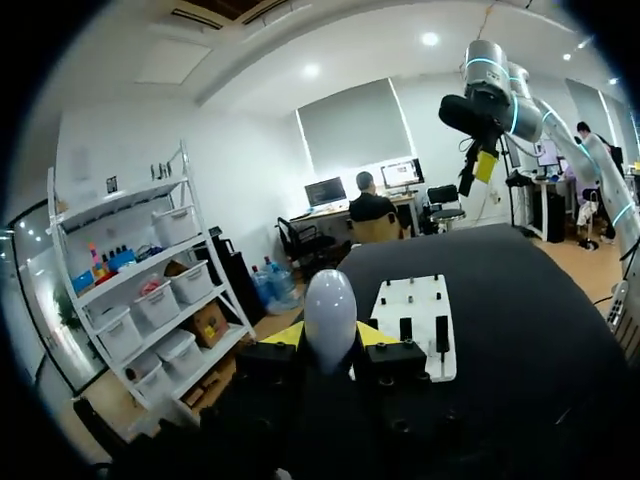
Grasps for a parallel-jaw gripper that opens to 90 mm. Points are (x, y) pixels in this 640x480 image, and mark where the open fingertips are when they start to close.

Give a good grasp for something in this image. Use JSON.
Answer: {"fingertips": [[428, 345], [454, 343]]}

